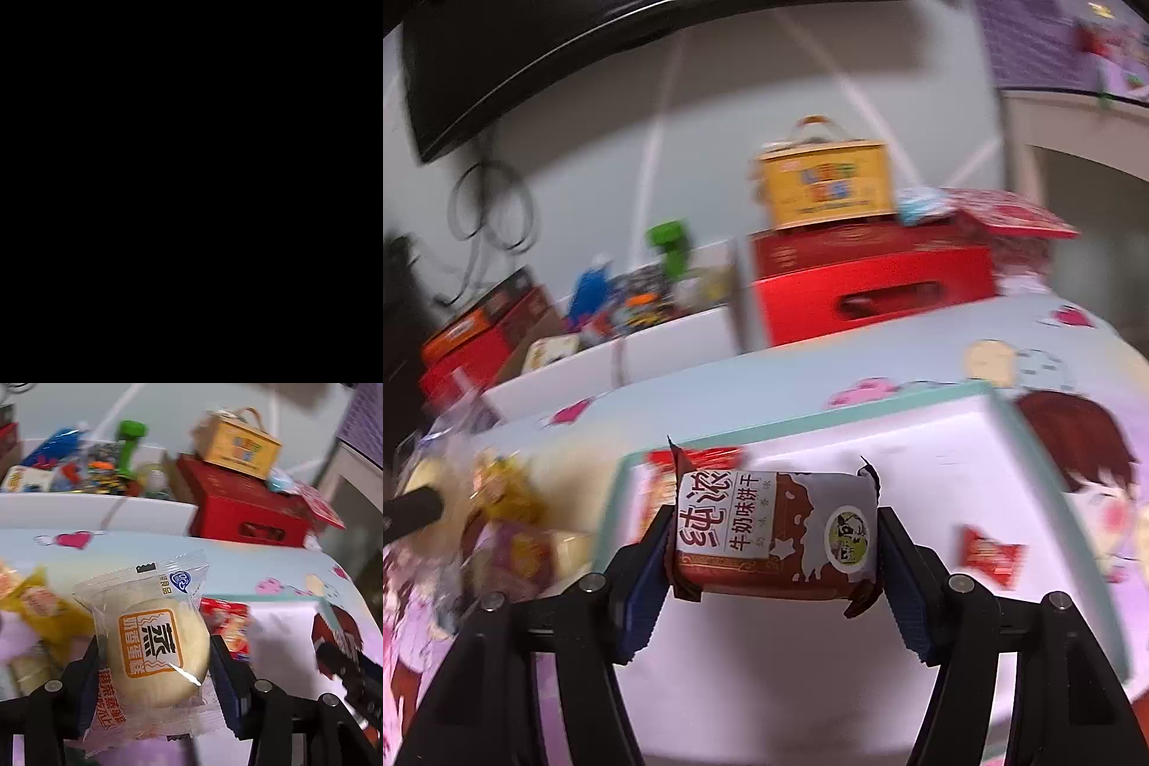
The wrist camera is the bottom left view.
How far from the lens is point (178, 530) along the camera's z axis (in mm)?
447

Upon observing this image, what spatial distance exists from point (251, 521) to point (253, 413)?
1.114ft

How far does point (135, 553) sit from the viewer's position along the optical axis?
0.347m

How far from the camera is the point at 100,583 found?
0.398ft

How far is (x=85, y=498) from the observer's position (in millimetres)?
345

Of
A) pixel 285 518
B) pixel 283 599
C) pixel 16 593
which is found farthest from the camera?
pixel 285 518

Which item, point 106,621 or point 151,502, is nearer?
point 106,621

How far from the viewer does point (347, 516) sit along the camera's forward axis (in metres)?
1.032

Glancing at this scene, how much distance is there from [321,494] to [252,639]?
2.329 feet

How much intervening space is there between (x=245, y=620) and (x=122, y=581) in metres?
0.191

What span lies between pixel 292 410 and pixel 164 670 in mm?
832

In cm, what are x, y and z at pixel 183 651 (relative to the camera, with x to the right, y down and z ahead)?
(-0.3, 3.3, 9.9)

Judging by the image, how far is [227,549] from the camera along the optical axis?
43.8 cm

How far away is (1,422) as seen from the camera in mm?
344

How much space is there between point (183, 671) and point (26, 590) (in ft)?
0.630

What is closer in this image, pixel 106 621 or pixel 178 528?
pixel 106 621

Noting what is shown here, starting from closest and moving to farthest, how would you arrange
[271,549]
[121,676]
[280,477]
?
[121,676]
[271,549]
[280,477]

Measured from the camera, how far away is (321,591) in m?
0.441

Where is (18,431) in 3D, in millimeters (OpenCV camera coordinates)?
(-449, -398, 435)

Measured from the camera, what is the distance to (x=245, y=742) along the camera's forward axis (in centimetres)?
21.1

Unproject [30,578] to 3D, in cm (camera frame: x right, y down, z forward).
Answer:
(-16.7, 0.4, 20.8)

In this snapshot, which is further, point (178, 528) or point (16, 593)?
point (178, 528)
